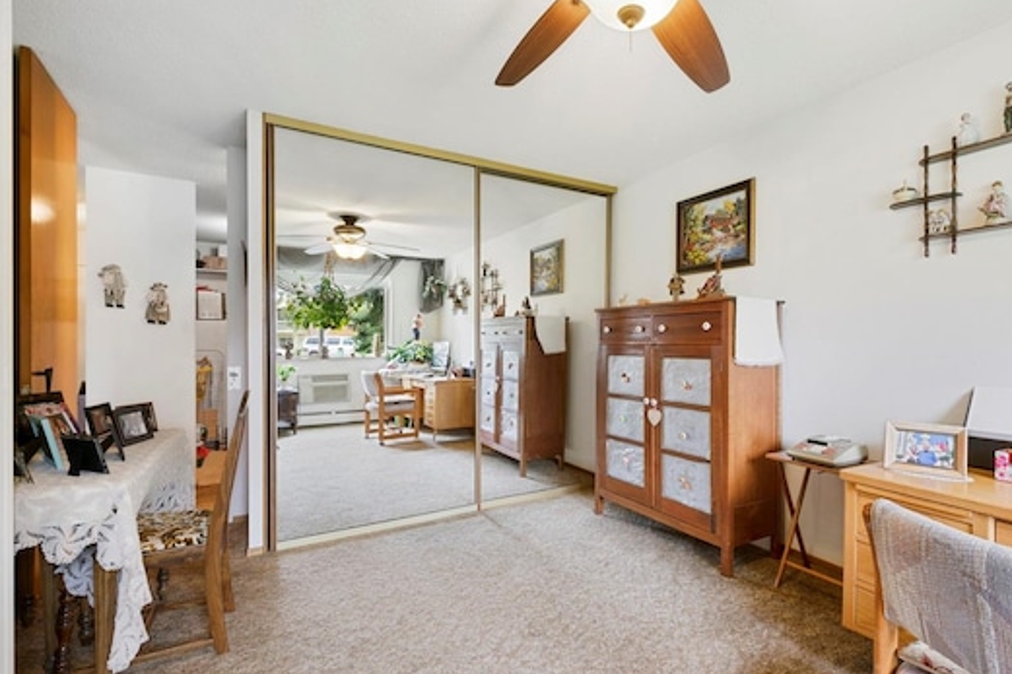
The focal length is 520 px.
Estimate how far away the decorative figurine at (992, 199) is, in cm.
206.6
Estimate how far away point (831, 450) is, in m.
2.350
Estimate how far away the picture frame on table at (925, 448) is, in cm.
199.6
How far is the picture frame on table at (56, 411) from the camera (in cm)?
179.2
